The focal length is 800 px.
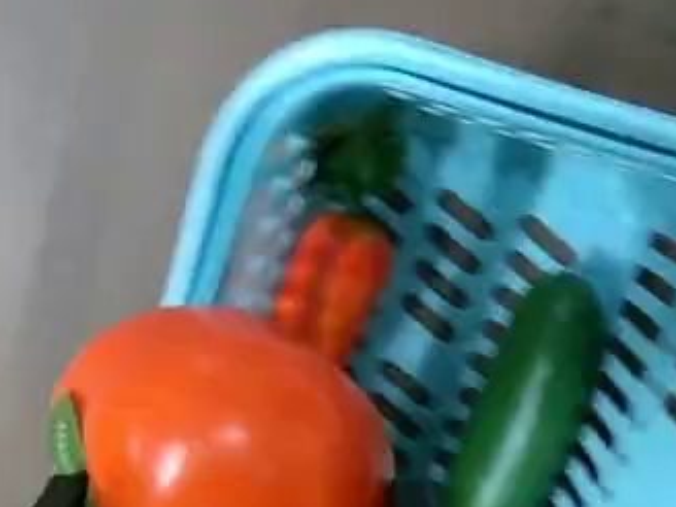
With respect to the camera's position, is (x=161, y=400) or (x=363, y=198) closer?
(x=161, y=400)

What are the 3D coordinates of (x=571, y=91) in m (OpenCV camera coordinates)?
(0.065, -0.045, 0.225)

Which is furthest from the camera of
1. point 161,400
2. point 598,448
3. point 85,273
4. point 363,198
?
point 85,273

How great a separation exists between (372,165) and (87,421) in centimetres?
23.3

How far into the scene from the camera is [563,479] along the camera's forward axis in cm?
37.8

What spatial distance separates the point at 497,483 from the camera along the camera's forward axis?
0.366 metres

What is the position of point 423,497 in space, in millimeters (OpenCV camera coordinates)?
(15, 42, 141)

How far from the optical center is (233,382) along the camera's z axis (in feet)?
0.485

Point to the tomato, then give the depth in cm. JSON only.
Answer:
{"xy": [223, 499], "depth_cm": 13.6}

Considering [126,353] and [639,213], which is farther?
[639,213]

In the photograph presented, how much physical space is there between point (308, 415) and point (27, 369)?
1.047ft

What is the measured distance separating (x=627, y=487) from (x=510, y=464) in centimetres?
5.6

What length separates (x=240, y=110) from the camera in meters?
0.230

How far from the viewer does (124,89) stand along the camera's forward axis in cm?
38.3

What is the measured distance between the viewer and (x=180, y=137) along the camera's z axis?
38.7 cm

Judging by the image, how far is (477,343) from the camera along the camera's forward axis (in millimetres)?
398

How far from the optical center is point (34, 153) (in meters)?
0.393

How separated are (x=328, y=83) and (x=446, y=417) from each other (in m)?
0.227

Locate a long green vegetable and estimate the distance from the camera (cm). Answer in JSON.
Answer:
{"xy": [524, 411], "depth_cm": 36.1}
